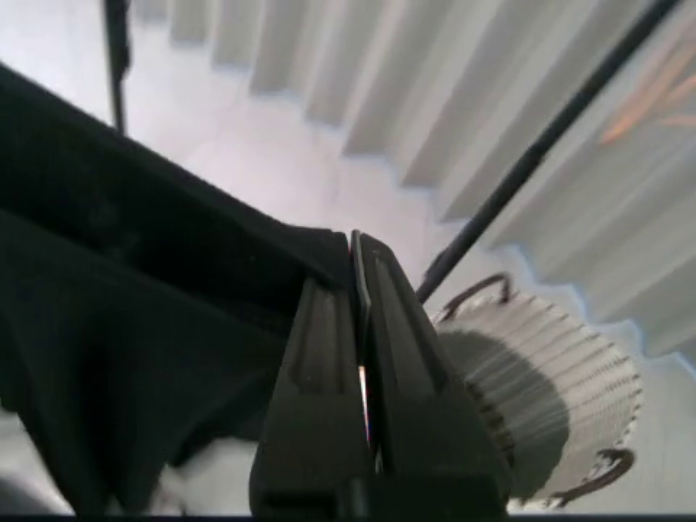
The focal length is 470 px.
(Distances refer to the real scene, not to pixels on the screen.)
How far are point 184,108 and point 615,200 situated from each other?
4.335ft

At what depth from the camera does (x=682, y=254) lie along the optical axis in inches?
50.84

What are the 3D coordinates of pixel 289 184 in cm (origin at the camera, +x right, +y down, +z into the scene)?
(-18.7, -23.9, 147.7)

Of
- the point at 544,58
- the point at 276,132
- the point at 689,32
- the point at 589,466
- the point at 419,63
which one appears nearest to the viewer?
the point at 589,466

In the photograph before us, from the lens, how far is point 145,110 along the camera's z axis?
146.0 cm

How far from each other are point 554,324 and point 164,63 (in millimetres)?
1497

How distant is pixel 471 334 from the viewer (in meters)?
0.964

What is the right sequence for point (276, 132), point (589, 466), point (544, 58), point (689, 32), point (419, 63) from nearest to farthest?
point (589, 466), point (689, 32), point (544, 58), point (419, 63), point (276, 132)

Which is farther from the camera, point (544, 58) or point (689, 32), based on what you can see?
point (544, 58)

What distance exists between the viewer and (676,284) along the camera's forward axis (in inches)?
53.56

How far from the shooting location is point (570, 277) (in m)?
1.542

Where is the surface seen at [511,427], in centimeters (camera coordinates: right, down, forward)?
(35.3, 36.2, 105.0)

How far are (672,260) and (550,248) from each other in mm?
311

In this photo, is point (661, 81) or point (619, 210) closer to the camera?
point (661, 81)

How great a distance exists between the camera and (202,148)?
1.448 metres

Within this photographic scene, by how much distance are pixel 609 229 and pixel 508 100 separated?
0.461 m

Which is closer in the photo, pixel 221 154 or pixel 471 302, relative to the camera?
pixel 471 302

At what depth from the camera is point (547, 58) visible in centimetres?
119.1

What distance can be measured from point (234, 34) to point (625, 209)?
52.50 inches

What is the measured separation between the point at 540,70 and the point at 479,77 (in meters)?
0.157

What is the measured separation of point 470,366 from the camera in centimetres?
104.3

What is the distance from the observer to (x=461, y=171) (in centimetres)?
148.8

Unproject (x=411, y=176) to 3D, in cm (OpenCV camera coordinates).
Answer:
(20.6, -28.1, 158.6)
